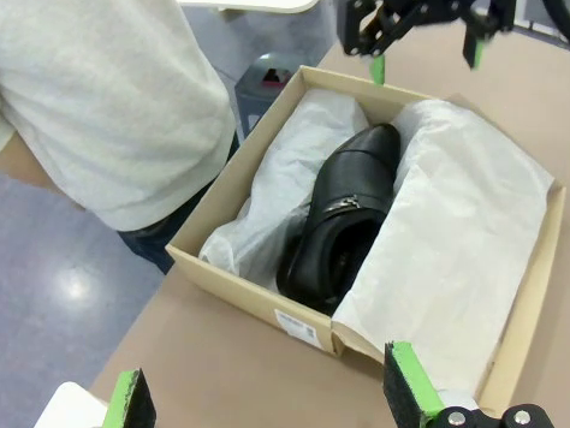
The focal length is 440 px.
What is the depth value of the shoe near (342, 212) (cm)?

48.8 centimeters

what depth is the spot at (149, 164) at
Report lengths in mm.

626 millimeters

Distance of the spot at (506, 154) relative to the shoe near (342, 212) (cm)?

24.4 centimeters

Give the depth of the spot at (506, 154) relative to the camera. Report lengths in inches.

20.6 inches

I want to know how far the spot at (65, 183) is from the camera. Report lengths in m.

0.601 meters

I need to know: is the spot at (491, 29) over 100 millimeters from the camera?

yes

